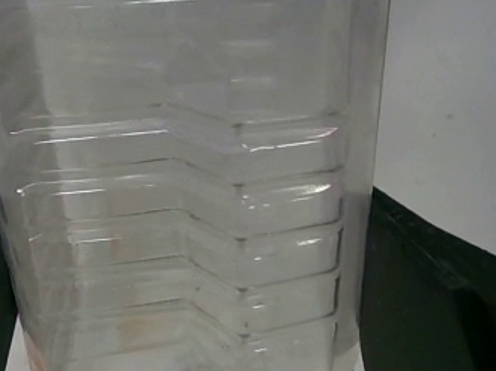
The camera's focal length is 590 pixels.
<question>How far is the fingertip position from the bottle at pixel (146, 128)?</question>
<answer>about 0.032 meters</answer>
